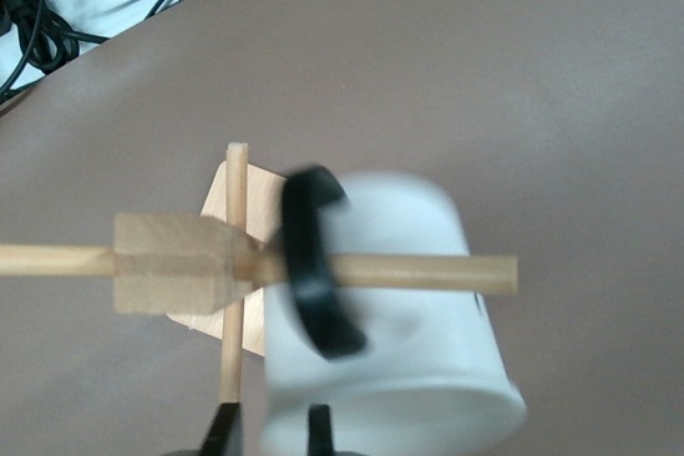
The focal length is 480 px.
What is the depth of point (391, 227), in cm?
16.3
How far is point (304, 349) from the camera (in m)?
0.169
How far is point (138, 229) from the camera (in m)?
0.122
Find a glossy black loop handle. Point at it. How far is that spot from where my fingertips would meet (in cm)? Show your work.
Where the fingertips would meet: pixel (272, 448), depth ≈ 16.4 cm
Glossy black loop handle: pixel (312, 188), depth ≈ 14.0 cm
Forward = object depth - fingertip depth = 14.0 - 16.4 = -2.4 cm
Right of the fingertips ≈ 1.3 cm
Down from the fingertips ≈ -8.4 cm
Total distance = √(forward² + right² + down²) = √((-2.4)² + 1.3² + (-8.4)²) = 8.8 cm
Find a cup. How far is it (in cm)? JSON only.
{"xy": [425, 398], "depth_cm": 19.9}
